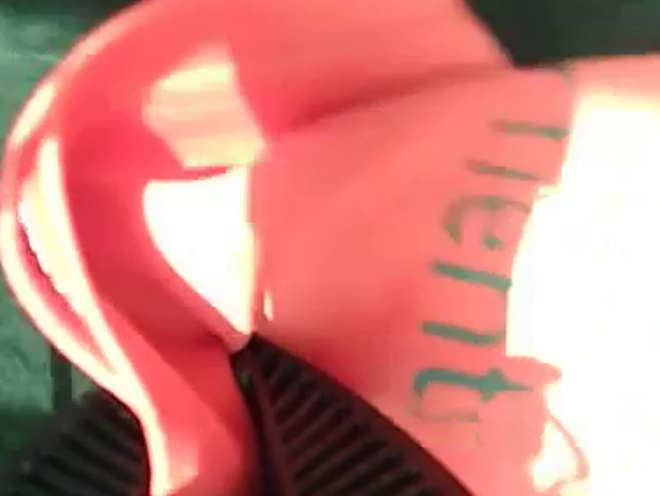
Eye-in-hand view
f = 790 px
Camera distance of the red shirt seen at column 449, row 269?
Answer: ~13.3 cm
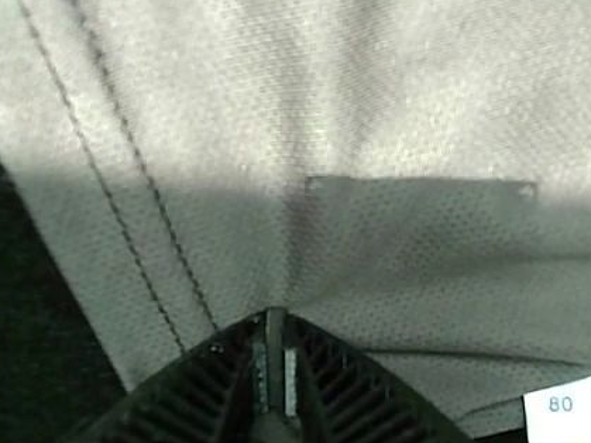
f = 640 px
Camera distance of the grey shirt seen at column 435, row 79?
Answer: ~12.3 cm
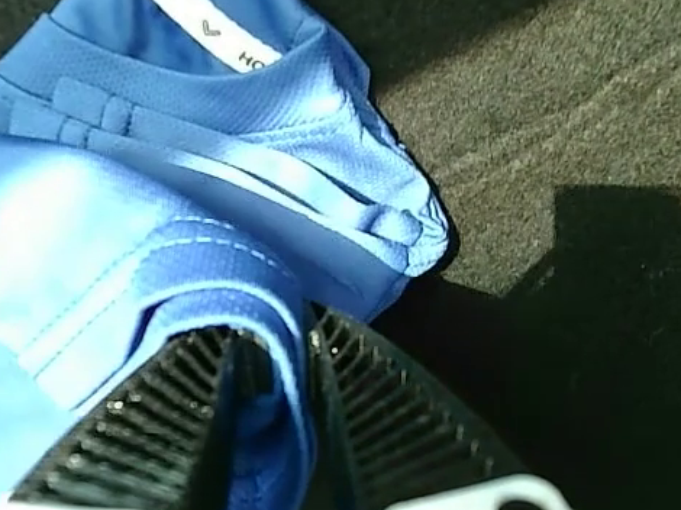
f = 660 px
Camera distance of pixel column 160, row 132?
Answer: ~16.7 cm
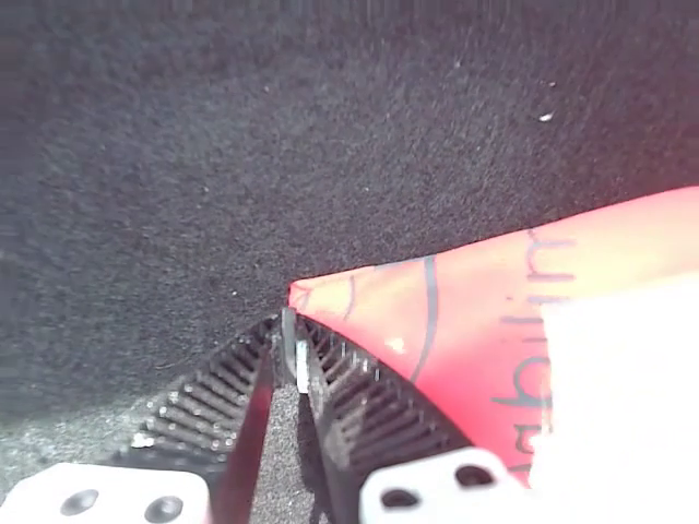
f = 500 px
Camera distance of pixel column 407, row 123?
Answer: ~15.0 cm
